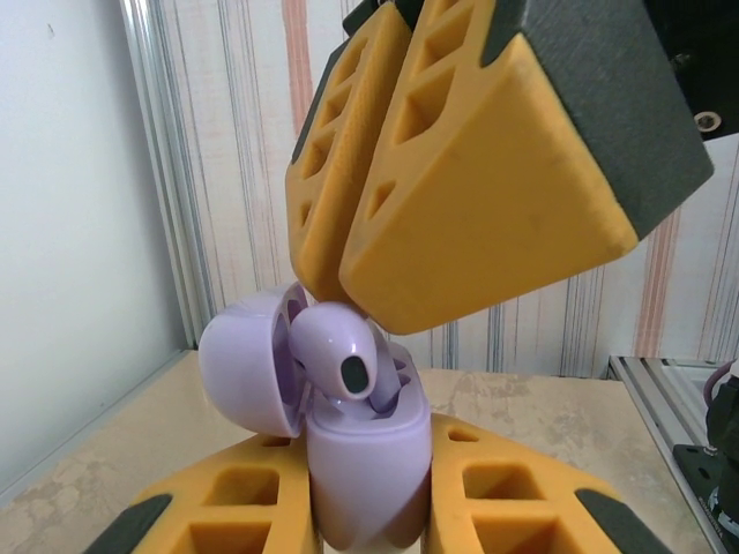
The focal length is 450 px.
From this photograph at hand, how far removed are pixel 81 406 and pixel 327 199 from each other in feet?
2.59

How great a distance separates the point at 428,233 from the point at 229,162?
2.481 feet

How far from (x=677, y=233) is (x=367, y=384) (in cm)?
72.0

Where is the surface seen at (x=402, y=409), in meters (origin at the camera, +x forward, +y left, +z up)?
(0.069, -0.006, -0.021)

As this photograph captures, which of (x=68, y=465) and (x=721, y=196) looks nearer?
(x=68, y=465)

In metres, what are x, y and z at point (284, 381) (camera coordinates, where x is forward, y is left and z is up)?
(0.070, 0.012, -0.017)

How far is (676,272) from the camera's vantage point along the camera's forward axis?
646 millimetres

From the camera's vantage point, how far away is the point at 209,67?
71.2 cm

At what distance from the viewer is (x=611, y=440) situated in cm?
52.8

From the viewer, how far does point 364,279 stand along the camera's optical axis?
0.07 meters

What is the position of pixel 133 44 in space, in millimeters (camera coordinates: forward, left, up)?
(699, 363, 361)

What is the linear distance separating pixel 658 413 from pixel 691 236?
0.25 meters

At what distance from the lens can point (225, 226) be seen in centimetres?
79.5

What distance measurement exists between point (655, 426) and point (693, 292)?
0.744ft

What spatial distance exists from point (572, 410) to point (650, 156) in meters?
0.60

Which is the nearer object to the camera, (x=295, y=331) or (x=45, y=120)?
(x=295, y=331)

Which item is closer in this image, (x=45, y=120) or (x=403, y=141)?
(x=403, y=141)

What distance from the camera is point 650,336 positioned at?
682 millimetres

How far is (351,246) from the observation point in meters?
0.07

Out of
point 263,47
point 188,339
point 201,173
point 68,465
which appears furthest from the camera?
point 188,339

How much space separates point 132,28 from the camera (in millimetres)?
691

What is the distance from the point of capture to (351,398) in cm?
6.5

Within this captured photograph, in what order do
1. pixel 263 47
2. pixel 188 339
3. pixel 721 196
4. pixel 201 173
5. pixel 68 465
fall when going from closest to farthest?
1. pixel 68 465
2. pixel 721 196
3. pixel 263 47
4. pixel 201 173
5. pixel 188 339
